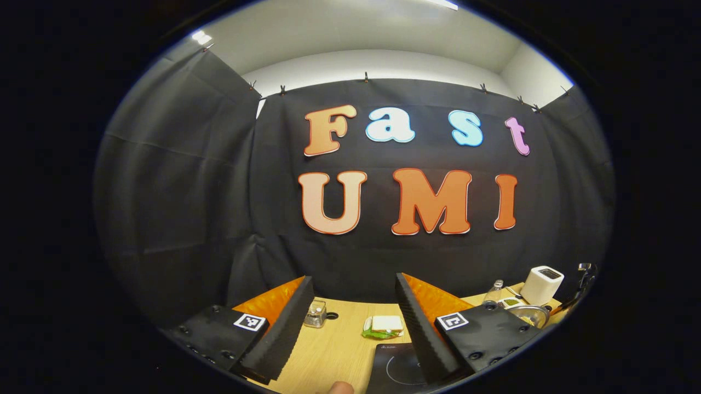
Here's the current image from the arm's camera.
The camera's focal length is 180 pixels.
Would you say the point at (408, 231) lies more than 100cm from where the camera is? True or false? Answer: False
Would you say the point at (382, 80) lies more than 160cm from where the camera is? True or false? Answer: False
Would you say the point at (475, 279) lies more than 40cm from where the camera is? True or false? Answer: True
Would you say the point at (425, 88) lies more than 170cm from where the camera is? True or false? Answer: False
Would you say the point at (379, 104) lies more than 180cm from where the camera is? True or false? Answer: False
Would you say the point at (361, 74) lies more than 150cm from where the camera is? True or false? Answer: False
